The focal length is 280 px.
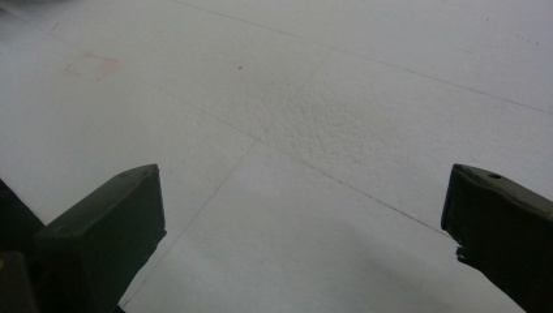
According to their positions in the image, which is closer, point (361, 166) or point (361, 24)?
point (361, 166)

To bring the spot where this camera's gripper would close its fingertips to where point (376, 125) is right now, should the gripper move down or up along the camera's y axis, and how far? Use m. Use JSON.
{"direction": "up", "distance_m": 0.024}

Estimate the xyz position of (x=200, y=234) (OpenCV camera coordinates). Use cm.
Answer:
(-4.0, 4.1, 14.8)

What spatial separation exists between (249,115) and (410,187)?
0.104 m

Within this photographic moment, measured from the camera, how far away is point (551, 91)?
16.2 cm

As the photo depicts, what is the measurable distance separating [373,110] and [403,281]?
0.317ft

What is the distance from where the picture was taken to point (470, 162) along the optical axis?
0.482ft

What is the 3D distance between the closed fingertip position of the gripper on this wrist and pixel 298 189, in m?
0.042

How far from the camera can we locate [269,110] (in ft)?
0.606

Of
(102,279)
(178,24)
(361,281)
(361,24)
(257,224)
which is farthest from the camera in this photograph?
(178,24)

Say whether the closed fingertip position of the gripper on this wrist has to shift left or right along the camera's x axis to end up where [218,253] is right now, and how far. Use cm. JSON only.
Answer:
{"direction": "left", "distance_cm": 3.7}

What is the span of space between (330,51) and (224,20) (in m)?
0.102

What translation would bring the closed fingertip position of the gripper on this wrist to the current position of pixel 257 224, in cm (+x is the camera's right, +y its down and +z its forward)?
(-1.8, 2.9, 3.3)

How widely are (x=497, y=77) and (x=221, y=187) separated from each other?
18.0 centimetres

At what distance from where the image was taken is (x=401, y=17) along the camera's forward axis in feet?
0.704

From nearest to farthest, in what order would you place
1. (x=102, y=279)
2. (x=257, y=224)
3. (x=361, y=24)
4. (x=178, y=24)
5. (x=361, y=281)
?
(x=102, y=279) → (x=361, y=281) → (x=257, y=224) → (x=361, y=24) → (x=178, y=24)

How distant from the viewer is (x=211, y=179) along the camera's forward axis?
0.164m

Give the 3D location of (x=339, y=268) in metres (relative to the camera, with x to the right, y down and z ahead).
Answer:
(0.029, 0.051, 0.130)

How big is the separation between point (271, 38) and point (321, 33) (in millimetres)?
39

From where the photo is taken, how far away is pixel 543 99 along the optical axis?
160 mm

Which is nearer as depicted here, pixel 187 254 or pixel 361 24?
pixel 187 254

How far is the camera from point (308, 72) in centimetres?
19.8

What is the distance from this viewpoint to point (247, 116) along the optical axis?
18.4 cm

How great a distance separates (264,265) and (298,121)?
0.086 meters

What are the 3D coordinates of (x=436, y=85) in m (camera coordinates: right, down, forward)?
(0.100, -0.044, 0.176)

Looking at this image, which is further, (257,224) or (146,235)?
(257,224)

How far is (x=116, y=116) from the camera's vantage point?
20.1 centimetres
